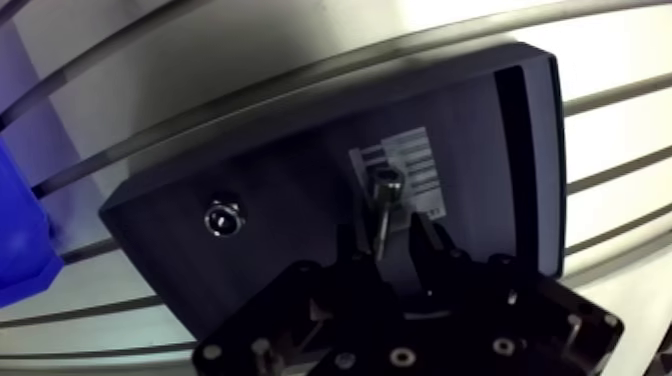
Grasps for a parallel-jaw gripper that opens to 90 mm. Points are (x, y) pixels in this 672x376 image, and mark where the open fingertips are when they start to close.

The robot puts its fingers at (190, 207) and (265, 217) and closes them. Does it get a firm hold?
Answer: Yes

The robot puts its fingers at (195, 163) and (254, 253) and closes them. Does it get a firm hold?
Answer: No

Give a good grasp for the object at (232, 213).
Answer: [[191, 194], [265, 226]]

